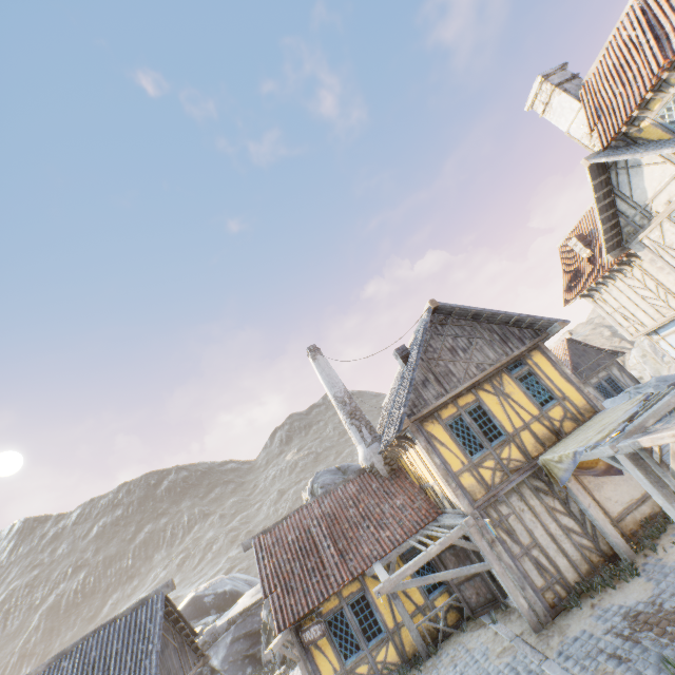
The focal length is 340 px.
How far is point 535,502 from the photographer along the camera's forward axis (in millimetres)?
9875

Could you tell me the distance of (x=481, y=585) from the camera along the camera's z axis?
35.9 ft

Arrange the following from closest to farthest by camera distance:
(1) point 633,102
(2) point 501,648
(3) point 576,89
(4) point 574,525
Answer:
(2) point 501,648 < (4) point 574,525 < (1) point 633,102 < (3) point 576,89

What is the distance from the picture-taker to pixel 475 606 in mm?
10914

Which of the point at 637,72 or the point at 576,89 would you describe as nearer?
the point at 637,72

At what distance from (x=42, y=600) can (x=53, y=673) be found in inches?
3667

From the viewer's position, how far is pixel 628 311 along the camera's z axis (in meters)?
15.2

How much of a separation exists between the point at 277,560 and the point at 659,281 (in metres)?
18.5

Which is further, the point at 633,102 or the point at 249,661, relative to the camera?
the point at 249,661

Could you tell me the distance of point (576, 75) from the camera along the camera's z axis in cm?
1419

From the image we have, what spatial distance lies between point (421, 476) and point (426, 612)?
13.8 feet

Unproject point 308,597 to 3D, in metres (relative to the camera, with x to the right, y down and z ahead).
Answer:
(-0.96, 8.63, 11.20)

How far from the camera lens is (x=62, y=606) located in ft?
229

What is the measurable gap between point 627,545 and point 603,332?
6970 centimetres

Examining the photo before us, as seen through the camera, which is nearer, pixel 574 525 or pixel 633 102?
pixel 574 525

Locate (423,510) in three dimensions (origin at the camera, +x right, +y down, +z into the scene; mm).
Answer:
(3154, 6366, 12383)

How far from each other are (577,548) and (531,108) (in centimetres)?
1751

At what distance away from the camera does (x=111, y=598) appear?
70000mm

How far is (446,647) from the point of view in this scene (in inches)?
410

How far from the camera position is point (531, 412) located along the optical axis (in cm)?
1100

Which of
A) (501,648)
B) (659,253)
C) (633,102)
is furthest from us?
(659,253)

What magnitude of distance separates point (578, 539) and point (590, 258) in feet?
41.8

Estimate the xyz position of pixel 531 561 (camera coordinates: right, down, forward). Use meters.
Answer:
(5.30, 6.13, 9.23)
